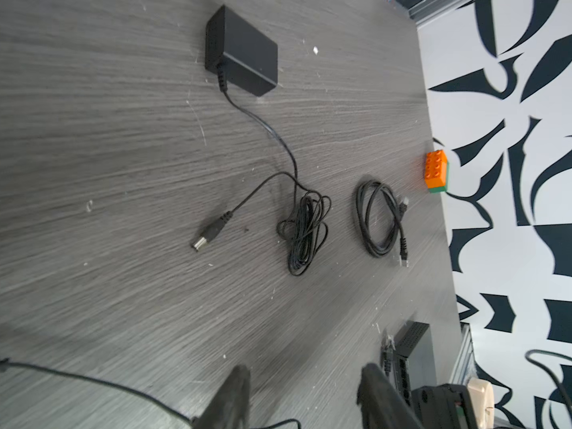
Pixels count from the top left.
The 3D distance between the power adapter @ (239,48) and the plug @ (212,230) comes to 12.1 centimeters.
